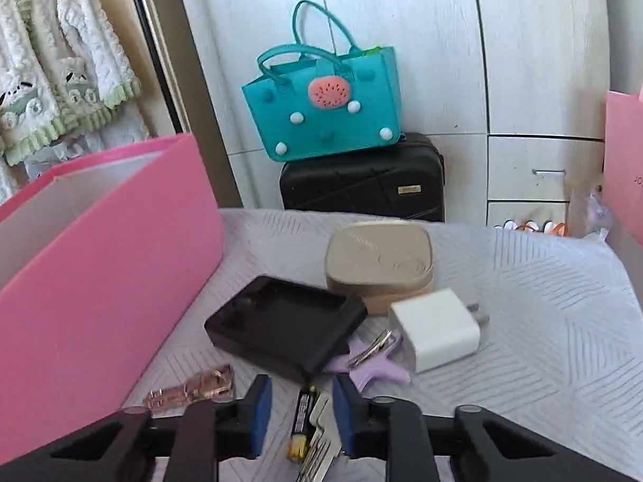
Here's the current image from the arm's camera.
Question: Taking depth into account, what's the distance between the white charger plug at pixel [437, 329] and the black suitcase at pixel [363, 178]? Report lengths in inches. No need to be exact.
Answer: 25 in

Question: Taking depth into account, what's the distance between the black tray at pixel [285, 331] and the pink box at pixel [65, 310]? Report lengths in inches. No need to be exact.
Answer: 5 in

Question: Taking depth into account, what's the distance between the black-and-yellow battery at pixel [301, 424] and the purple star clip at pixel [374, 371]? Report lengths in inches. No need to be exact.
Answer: 2 in

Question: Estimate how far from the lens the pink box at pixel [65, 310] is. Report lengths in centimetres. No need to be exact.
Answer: 19 cm

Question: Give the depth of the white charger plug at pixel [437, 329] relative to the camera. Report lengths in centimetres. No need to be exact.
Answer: 21 cm

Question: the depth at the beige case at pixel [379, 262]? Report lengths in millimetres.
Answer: 251 mm

